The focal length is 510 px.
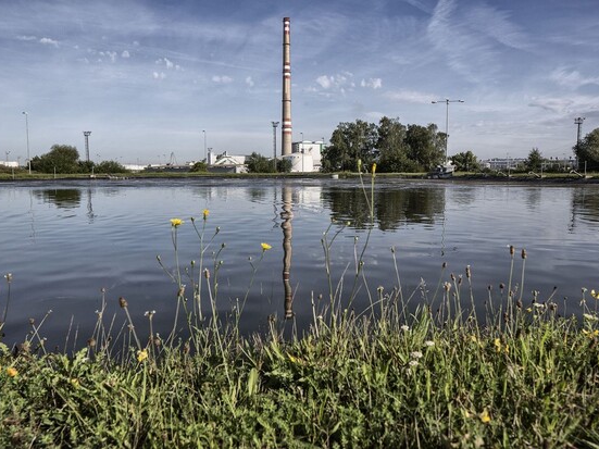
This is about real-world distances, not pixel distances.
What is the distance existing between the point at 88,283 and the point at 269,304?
3.05 m

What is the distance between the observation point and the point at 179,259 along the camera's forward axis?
9.46 metres

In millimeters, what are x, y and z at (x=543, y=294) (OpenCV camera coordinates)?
(3264, 933, 6851)

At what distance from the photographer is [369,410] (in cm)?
315

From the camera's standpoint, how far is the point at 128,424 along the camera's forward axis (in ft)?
9.70

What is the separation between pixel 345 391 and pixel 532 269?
6386mm

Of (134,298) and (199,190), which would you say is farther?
(199,190)

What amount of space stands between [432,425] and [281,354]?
4.38ft

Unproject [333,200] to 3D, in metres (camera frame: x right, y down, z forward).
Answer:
(1.79, -1.27, 27.06)

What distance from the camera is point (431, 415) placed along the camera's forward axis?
299 centimetres

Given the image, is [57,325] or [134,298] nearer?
[57,325]

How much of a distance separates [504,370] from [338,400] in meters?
1.25

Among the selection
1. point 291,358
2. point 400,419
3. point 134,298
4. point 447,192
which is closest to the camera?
point 400,419

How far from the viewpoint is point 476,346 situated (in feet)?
12.7

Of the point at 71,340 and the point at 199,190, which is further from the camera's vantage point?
the point at 199,190

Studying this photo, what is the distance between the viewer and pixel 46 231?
45.7 ft

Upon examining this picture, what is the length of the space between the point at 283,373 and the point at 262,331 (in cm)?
187

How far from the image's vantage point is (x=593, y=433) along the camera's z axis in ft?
8.94

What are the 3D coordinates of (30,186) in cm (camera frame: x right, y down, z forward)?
(-2478, -351, 4639)

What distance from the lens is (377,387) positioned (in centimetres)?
326

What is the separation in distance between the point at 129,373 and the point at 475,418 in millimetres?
2237

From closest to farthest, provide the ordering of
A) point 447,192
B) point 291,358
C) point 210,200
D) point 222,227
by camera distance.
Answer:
point 291,358 → point 222,227 → point 210,200 → point 447,192

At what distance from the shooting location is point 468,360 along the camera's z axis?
367 cm
